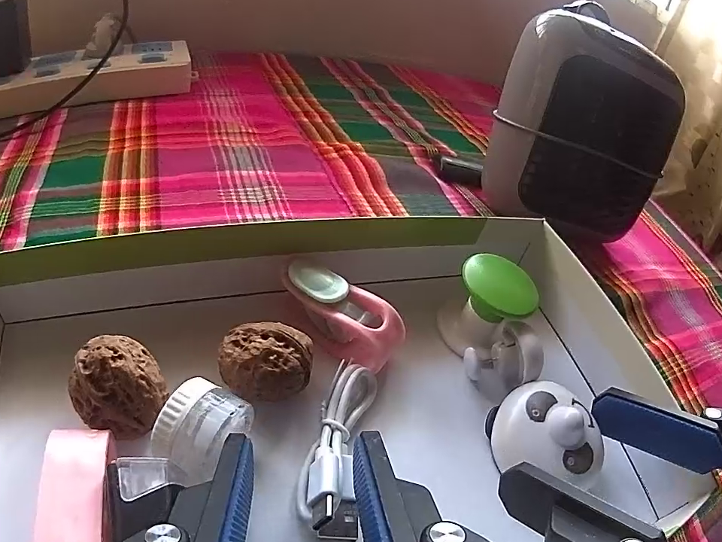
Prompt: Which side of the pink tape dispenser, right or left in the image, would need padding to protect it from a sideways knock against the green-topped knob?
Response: Right

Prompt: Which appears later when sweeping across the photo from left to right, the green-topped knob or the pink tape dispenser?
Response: The green-topped knob

